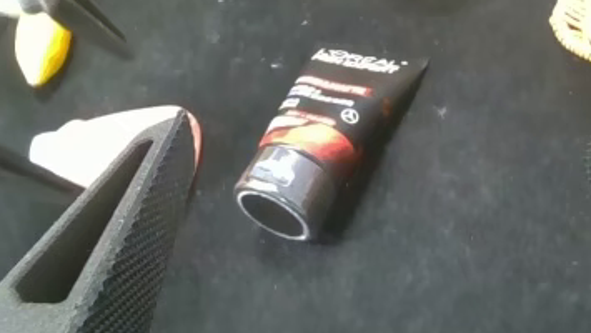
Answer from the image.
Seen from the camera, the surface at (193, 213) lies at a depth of 33.2cm.
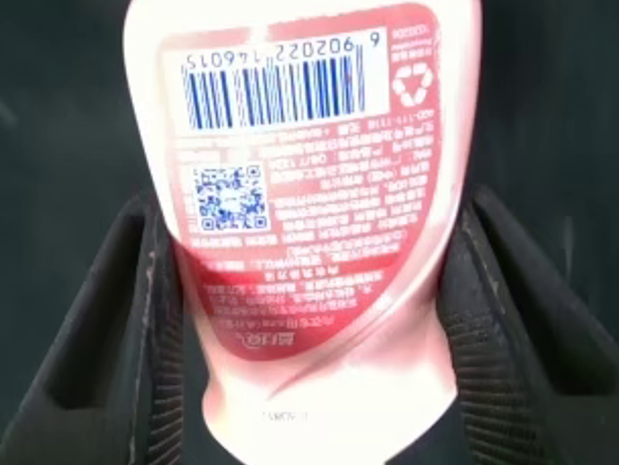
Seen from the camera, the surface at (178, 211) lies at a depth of 9.7cm.
